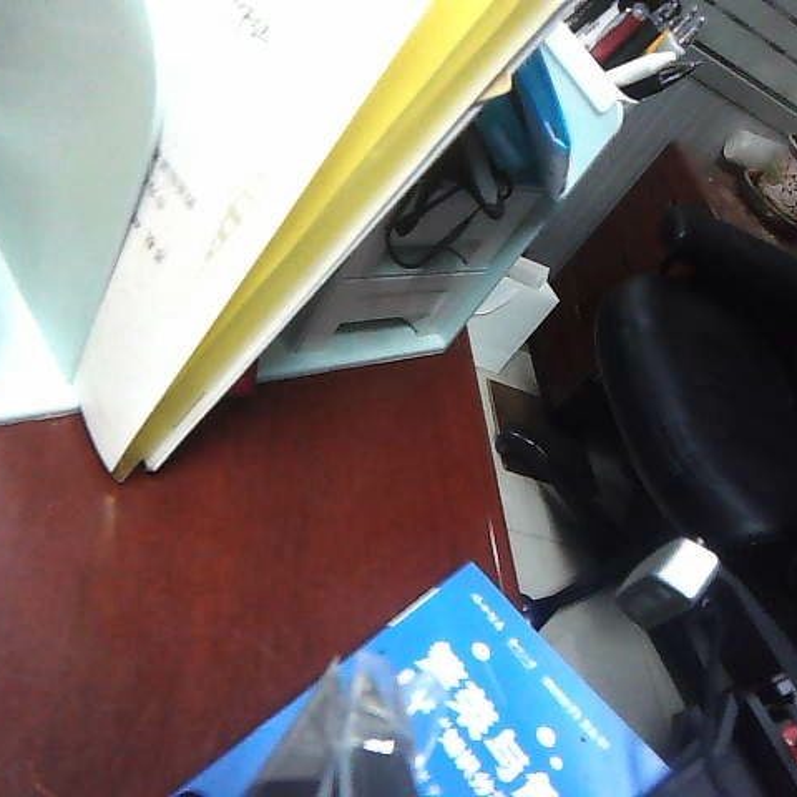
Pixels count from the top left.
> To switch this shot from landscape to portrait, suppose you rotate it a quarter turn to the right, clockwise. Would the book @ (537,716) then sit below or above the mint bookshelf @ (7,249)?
below
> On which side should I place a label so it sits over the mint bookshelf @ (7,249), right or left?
left
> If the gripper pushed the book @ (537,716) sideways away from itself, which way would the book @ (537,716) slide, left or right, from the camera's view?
right
